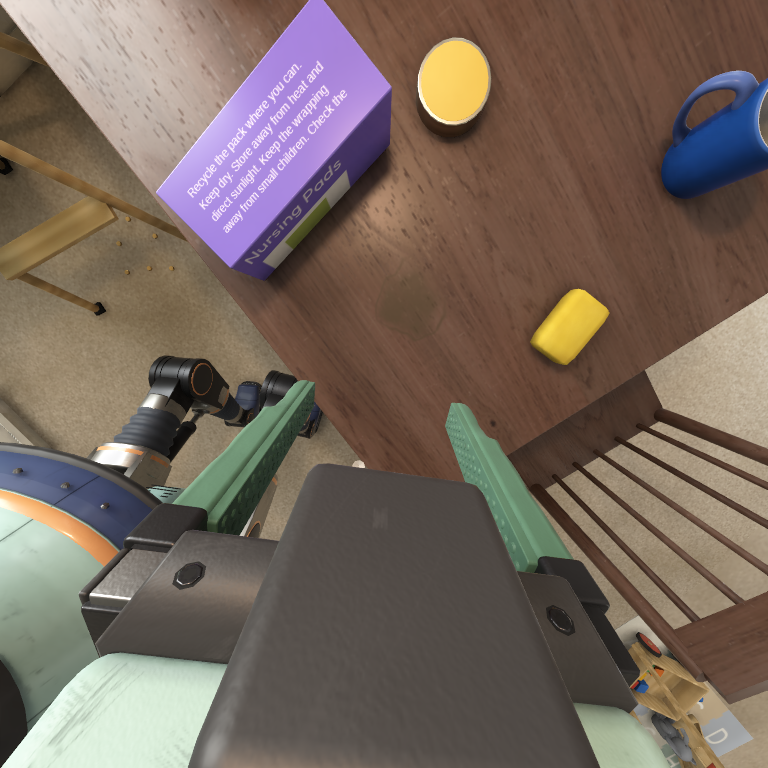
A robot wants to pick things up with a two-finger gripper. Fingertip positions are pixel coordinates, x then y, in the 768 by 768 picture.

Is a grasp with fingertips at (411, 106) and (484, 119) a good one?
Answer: Yes

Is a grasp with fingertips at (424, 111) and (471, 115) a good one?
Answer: No

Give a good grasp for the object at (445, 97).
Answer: [[411, 100], [485, 114]]

